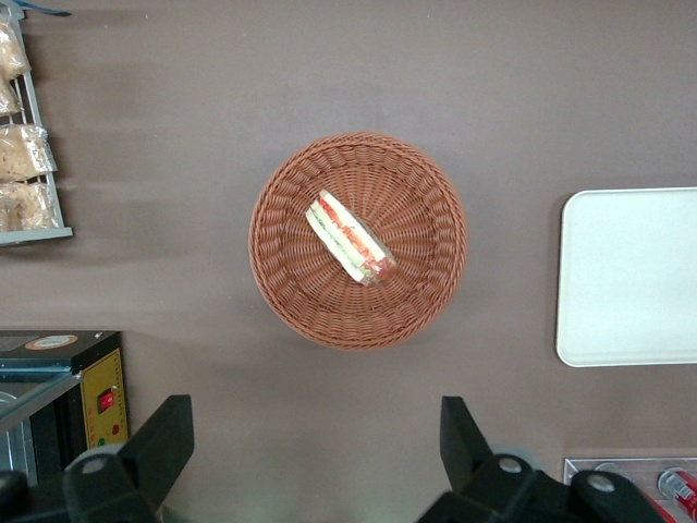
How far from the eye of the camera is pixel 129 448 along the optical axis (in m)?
0.11

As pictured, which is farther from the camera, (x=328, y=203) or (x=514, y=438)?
(x=514, y=438)

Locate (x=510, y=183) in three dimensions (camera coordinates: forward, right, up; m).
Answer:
(0.609, 0.229, 0.121)

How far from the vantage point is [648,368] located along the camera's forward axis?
65.1 cm

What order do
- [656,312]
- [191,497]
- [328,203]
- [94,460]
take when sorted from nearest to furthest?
[94,460] → [328,203] → [656,312] → [191,497]

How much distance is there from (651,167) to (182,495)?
881 millimetres

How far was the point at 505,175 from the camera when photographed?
1.992 feet

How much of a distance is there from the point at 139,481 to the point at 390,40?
0.61 m

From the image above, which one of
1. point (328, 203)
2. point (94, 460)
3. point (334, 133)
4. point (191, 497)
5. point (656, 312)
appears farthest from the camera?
point (191, 497)

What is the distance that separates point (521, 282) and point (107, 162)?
2.069 ft

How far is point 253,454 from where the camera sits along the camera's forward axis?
2.211 ft

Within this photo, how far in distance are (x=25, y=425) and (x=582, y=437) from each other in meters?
0.79

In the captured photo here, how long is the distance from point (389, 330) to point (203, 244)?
0.30m

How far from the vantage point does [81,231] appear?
0.62 metres

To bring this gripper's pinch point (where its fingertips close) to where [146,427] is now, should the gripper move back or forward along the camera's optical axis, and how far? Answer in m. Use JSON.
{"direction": "back", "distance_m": 0.041}

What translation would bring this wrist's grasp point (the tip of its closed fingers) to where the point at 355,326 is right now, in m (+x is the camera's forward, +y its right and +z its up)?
(0.445, 0.018, -0.033)

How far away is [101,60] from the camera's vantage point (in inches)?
22.98

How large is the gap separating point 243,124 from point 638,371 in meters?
0.70

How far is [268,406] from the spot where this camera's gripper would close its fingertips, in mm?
538

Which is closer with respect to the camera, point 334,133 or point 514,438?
point 334,133

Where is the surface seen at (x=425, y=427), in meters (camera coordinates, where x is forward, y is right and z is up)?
(0.666, 0.117, -0.254)

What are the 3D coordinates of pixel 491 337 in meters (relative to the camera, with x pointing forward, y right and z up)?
(0.644, 0.214, -0.107)

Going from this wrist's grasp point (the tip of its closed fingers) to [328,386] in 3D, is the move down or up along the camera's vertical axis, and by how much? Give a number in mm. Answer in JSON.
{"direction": "down", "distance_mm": 133}

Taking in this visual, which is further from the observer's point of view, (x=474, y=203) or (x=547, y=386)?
(x=547, y=386)

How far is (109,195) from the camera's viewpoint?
2.007 ft

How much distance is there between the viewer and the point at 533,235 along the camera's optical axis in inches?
24.42

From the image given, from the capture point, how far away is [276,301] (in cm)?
58.2
